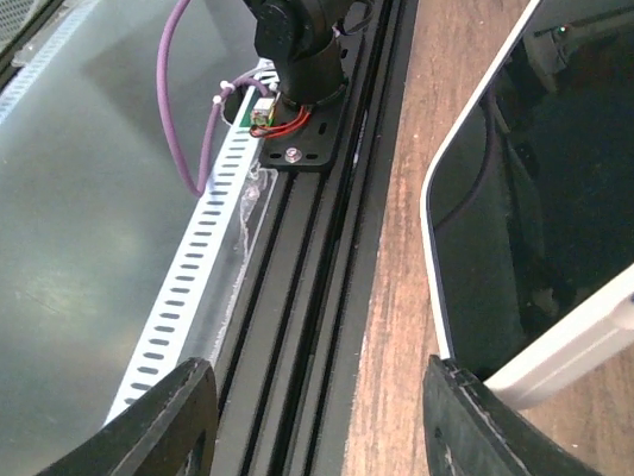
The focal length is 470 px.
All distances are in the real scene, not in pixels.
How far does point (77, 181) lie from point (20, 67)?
308mm

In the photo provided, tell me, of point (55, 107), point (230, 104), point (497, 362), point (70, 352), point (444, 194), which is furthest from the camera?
point (55, 107)

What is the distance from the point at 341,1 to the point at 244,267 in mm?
227

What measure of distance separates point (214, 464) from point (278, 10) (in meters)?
0.323

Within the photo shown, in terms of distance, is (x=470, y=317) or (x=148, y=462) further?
(x=470, y=317)

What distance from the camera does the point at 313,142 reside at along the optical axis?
1.392 ft

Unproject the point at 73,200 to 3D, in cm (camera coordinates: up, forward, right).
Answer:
(3.9, 47.2, -25.1)

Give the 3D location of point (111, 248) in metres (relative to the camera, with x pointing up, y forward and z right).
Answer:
(-0.009, 0.423, -0.189)

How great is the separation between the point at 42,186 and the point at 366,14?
41.0 centimetres

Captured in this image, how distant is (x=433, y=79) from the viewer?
0.450 metres

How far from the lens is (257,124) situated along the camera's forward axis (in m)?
0.438

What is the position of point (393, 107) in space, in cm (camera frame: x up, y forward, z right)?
(12.6, 44.3, 7.3)

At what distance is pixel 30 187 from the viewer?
19.63 inches

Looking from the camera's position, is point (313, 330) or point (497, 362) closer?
point (497, 362)

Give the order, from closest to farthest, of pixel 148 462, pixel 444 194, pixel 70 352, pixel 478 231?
pixel 148 462
pixel 478 231
pixel 444 194
pixel 70 352

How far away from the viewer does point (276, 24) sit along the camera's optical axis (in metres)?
0.358

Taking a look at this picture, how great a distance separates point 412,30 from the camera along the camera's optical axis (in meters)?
0.501

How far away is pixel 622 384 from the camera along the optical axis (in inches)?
10.84

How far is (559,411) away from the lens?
27.6cm

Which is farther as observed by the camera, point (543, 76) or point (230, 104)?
point (230, 104)

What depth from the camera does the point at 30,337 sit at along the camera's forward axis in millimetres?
389
